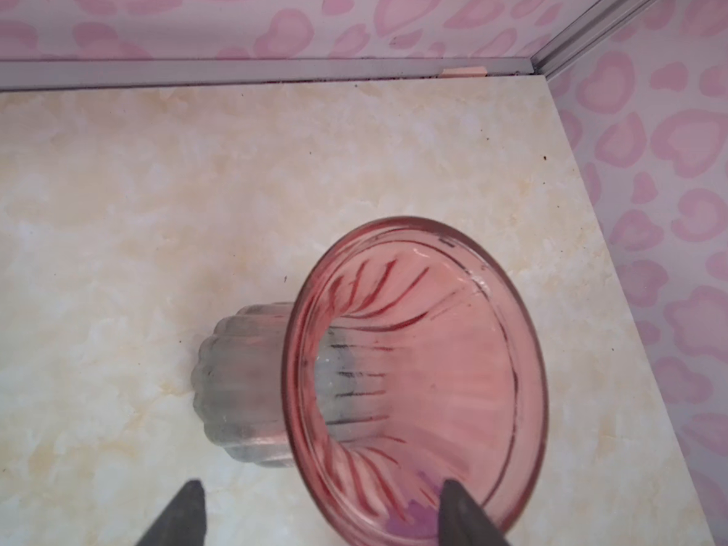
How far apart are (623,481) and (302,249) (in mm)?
430

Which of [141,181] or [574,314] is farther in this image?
[574,314]

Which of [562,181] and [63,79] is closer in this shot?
[63,79]

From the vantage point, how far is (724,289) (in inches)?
21.26

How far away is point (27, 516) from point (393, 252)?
0.27 meters

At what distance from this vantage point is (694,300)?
566mm

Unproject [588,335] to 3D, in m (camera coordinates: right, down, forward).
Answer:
(0.259, 0.068, 0.517)

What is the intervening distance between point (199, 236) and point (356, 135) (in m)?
0.18

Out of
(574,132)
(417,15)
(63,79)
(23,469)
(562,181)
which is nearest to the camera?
(23,469)

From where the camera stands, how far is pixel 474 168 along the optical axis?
0.48 metres

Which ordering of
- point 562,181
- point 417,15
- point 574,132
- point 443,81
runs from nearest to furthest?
1. point 417,15
2. point 443,81
3. point 562,181
4. point 574,132

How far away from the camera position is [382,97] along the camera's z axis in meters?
0.44

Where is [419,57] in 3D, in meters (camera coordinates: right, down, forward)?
(0.063, -0.241, 0.502)

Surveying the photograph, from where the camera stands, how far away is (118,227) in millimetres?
288

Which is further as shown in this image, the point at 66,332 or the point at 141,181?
the point at 141,181

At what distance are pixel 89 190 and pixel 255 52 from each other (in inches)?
7.90

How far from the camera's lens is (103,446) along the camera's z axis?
257 millimetres

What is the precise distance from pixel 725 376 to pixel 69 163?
0.73m

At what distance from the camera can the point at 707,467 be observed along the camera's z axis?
597mm

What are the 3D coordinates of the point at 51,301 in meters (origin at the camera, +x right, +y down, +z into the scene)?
(-0.211, 0.018, 0.258)

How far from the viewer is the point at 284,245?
1.146 feet

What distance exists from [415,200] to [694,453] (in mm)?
511

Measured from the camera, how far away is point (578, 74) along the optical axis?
0.61m
